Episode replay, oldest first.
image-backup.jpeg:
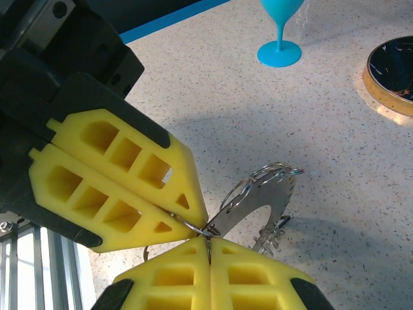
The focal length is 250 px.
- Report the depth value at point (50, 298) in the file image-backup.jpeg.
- 0.273 metres.
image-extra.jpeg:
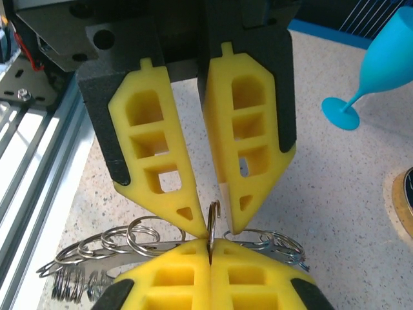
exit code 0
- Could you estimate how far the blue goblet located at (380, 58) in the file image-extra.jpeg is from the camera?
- 0.330 metres.
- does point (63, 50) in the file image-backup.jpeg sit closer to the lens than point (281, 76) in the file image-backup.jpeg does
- Yes.
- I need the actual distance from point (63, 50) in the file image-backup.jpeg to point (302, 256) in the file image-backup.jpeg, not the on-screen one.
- 0.261 metres.
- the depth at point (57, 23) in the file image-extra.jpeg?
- 0.074 metres.
